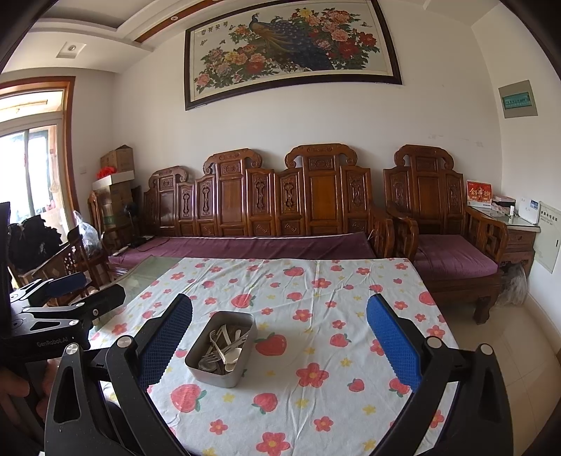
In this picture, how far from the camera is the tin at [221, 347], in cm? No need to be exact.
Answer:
~48 cm
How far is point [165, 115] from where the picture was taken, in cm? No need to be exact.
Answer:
~164 cm
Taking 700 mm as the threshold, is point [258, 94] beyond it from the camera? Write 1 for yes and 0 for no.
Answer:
1
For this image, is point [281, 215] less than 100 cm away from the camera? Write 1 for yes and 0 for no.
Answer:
0
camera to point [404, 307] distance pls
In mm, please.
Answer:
~551 mm
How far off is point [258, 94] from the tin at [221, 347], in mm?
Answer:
~1683 mm
